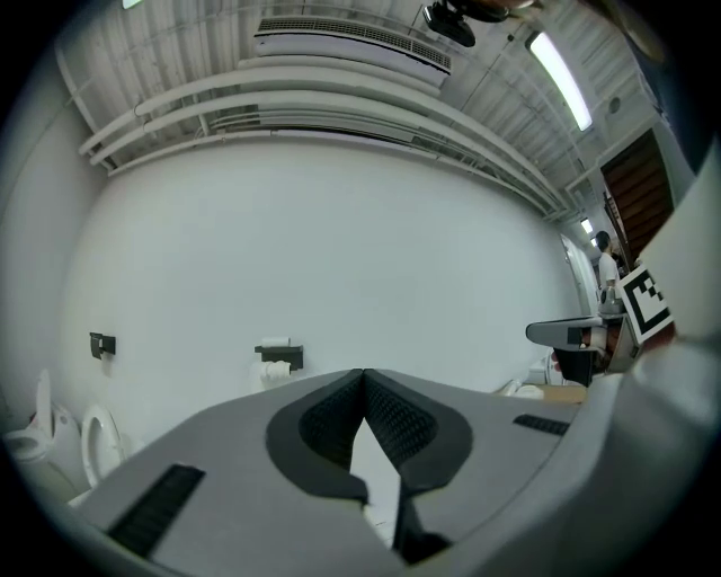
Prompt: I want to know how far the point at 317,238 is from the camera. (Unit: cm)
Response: 80.8 centimetres

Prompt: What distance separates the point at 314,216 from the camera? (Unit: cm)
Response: 83.9 centimetres

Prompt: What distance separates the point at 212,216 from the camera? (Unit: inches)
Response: 27.5 inches

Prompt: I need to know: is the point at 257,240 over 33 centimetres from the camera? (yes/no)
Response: yes

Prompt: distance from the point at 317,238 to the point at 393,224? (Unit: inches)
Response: 17.8 inches

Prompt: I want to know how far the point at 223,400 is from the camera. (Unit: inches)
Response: 19.9 inches

